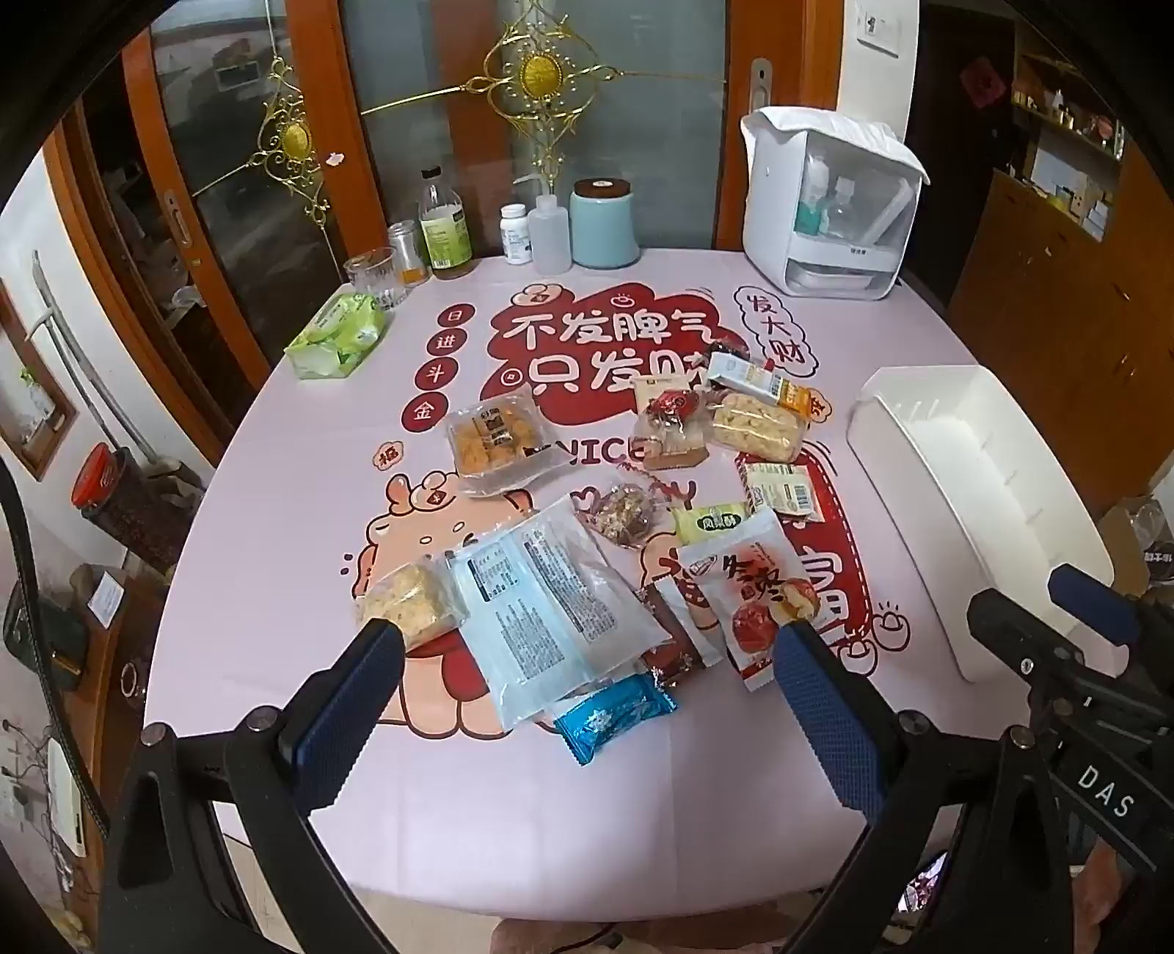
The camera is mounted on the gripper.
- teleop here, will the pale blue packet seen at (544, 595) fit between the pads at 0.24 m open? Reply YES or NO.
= YES
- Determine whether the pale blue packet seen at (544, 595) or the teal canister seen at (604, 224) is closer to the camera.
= pale blue packet
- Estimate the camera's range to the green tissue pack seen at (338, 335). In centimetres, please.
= 51.7
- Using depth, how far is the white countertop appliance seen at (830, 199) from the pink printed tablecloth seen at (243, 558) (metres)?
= 0.860
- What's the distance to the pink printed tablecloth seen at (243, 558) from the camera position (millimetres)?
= 367
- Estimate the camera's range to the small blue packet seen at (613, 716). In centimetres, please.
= 26.6
